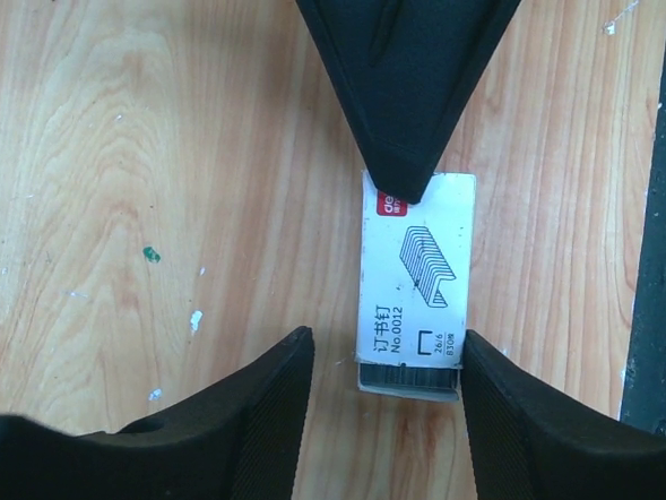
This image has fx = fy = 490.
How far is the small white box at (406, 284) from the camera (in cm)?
13.4
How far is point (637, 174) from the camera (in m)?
0.157
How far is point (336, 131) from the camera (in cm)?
15.6
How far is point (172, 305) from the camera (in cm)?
15.3
